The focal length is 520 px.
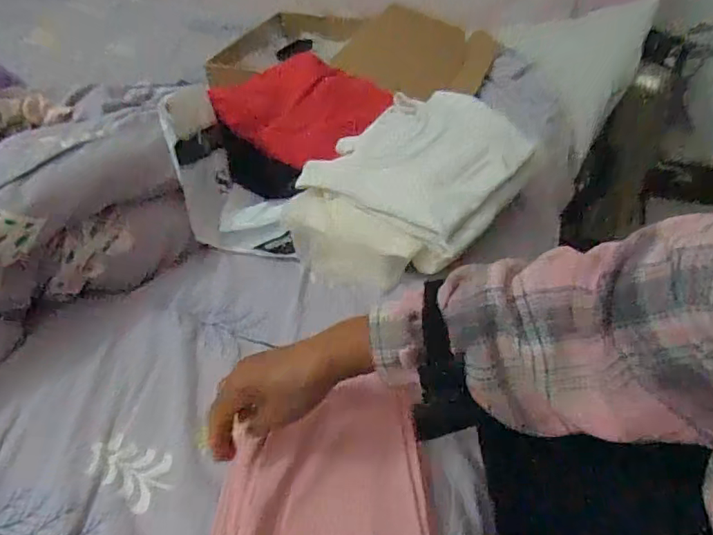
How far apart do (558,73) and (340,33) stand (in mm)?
586

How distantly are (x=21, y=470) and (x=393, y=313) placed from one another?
1.367 ft

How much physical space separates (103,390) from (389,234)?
383 mm

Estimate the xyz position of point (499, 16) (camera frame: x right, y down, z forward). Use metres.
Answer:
(0.378, -0.658, 1.398)

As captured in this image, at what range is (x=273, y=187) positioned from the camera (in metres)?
0.916

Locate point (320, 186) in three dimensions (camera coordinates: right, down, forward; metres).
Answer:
(-0.049, -0.112, 0.741)

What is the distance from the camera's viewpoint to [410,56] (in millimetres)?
1569

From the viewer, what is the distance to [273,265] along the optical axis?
75.6 centimetres

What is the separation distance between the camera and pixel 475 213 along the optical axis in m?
0.676

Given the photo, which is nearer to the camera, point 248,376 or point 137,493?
point 248,376

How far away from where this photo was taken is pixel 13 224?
57.1 centimetres

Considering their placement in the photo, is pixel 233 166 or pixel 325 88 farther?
pixel 325 88

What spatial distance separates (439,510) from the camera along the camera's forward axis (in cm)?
51.8

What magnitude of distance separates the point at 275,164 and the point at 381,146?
22.4cm

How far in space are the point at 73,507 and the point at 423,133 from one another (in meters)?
0.631

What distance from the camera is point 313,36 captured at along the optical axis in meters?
1.404

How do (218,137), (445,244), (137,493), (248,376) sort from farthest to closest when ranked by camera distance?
(218,137), (445,244), (137,493), (248,376)

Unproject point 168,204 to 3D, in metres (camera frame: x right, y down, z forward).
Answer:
(-0.258, -0.086, 0.743)

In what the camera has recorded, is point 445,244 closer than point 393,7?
Yes

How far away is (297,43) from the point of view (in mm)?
1386

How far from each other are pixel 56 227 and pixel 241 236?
233 millimetres

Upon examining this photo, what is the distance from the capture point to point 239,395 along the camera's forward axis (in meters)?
0.427

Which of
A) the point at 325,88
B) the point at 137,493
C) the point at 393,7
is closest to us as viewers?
the point at 137,493
